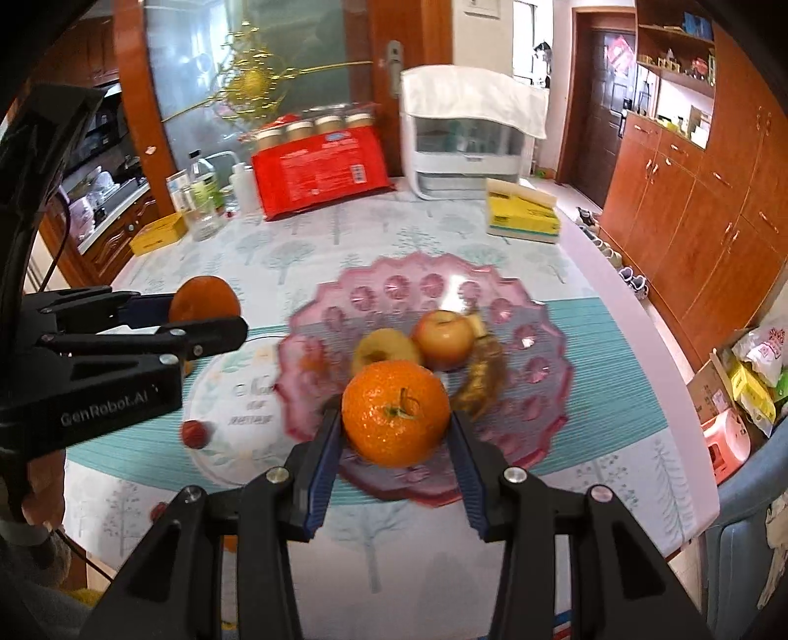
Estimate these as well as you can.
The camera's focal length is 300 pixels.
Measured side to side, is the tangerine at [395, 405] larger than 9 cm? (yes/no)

No

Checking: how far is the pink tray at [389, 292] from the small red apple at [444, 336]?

10.3 cm

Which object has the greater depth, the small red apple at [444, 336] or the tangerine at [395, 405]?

The small red apple

